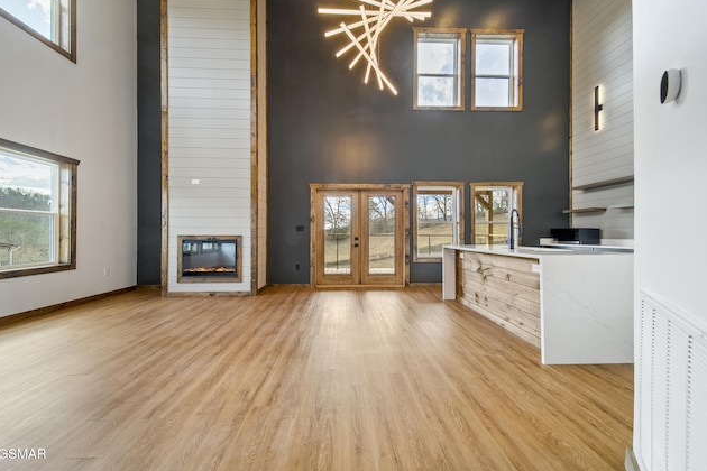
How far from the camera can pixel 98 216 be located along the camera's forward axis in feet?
17.9

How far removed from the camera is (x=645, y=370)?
4.38ft

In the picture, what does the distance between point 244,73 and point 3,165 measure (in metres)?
3.61

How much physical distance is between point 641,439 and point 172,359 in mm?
3122

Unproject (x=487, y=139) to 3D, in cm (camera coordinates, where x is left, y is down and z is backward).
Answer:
(-280, -200, -673)

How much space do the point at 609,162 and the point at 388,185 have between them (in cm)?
392

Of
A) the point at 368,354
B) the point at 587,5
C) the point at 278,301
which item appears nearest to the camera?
the point at 368,354

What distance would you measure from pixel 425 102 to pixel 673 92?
608cm

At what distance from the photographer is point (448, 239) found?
6.76 m

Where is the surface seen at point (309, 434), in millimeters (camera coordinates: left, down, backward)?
(237, 1060, -1715)

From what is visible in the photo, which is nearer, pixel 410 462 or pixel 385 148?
pixel 410 462

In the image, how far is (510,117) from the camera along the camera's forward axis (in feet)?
22.1

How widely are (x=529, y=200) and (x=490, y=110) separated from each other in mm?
2034

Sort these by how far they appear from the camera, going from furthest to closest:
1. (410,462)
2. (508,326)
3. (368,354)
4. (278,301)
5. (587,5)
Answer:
(587,5), (278,301), (508,326), (368,354), (410,462)

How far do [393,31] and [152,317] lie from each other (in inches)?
265

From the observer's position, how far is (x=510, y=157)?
6723 mm

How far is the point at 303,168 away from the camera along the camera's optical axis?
21.7ft

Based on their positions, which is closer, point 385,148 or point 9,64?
point 9,64

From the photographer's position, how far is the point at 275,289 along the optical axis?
20.6 feet

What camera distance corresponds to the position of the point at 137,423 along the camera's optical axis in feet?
5.96

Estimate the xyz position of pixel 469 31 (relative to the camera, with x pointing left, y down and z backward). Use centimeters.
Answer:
(-240, -422, -668)

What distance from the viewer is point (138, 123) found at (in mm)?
6462
